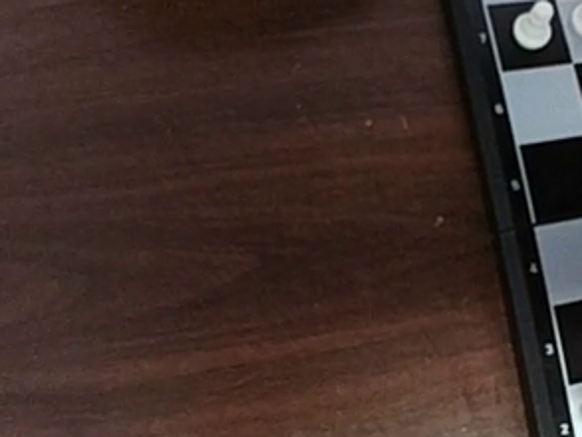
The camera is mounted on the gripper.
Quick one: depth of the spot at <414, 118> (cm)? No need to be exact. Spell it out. twenty-seven centimetres
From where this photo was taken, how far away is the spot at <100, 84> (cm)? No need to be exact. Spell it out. twenty-nine centimetres
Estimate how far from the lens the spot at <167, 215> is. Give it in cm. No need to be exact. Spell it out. twenty-eight centimetres
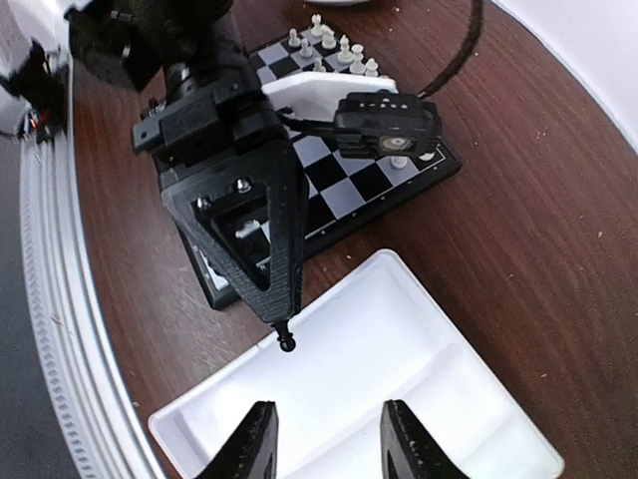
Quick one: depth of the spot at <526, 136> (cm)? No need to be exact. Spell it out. thirty-four centimetres
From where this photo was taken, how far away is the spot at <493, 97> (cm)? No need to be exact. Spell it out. thirty-six centimetres
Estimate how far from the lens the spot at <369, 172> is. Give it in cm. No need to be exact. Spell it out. thirty-two centimetres
